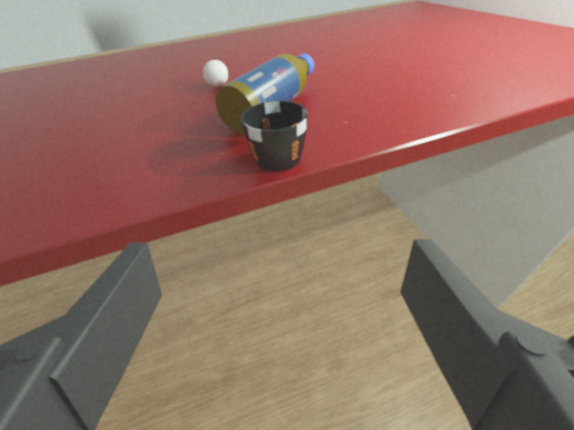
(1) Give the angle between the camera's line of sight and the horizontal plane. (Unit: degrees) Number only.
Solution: 45
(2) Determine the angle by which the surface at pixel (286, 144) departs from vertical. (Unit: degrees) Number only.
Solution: 7
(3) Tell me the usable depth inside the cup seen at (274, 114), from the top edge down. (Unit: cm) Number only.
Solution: 4.9
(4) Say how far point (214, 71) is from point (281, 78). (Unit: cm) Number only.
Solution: 15.4
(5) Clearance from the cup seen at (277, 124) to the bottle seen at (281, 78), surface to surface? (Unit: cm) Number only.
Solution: 2.0
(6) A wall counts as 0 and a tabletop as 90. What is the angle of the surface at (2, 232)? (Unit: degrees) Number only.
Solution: 90
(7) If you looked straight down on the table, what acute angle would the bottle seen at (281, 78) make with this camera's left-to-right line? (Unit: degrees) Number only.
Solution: 58
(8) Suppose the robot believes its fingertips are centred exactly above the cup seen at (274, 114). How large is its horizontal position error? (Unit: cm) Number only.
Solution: 20.6
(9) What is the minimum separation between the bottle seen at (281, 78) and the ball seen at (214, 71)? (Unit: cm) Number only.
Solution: 8.8
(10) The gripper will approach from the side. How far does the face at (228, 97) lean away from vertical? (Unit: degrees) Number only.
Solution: 0
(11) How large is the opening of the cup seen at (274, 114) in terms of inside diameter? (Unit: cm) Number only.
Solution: 6.1
